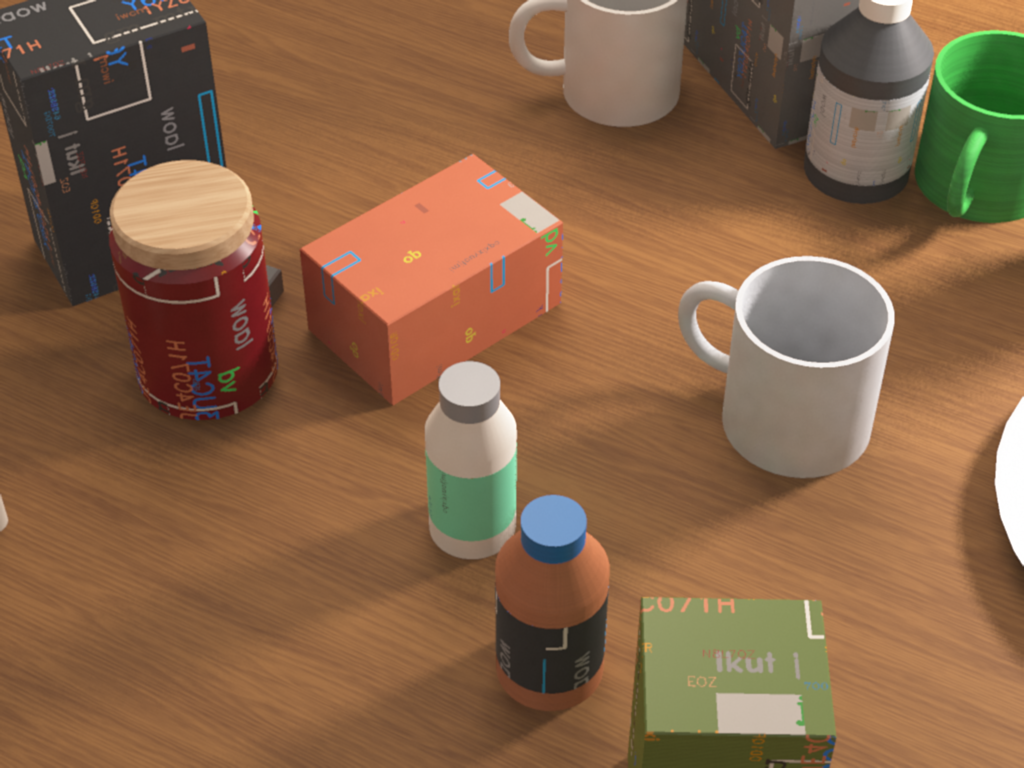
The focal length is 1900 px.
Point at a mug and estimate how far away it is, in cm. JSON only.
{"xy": [970, 138], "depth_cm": 112.1}
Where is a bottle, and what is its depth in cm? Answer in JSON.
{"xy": [551, 607], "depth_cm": 87.4}
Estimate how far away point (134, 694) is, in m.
0.939
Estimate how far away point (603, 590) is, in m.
0.885
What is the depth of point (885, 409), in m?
1.070
